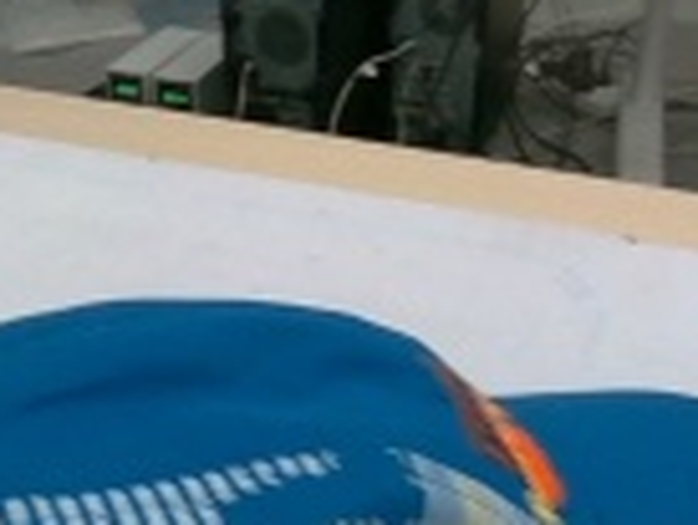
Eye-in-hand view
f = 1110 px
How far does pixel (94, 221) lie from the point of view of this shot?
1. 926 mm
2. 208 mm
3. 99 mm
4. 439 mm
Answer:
4
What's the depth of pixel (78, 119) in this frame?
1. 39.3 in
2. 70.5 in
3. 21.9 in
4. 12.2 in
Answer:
3
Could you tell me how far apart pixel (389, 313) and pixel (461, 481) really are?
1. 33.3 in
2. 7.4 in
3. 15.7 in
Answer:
2
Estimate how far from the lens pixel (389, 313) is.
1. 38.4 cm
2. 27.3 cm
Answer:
1
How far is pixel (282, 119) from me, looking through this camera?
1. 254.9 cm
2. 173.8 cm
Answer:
2
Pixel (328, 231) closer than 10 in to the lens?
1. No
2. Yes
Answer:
1
